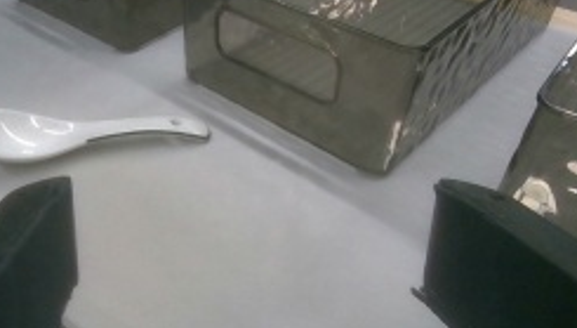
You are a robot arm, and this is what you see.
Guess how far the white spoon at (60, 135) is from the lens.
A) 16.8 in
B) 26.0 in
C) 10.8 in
C)
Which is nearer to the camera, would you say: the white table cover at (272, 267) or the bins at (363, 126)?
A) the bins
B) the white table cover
B)
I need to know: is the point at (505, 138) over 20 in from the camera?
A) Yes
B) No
B)
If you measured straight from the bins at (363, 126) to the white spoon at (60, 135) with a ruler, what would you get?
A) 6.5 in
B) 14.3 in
A)
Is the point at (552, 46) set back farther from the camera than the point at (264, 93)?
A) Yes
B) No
A)
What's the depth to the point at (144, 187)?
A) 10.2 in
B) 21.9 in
A)
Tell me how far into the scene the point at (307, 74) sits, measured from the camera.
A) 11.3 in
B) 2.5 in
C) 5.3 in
A)
